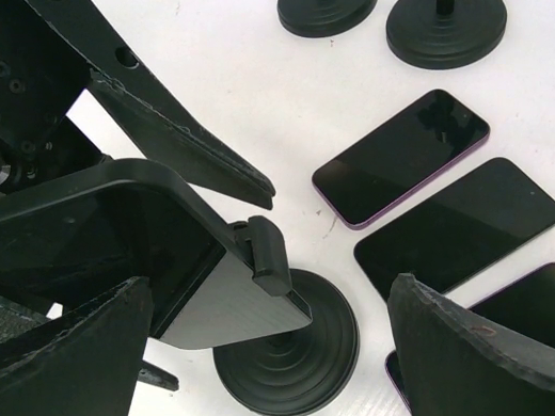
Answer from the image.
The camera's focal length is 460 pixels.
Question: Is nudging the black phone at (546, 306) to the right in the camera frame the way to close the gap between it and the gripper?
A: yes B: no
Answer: B

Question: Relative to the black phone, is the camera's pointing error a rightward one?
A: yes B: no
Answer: B

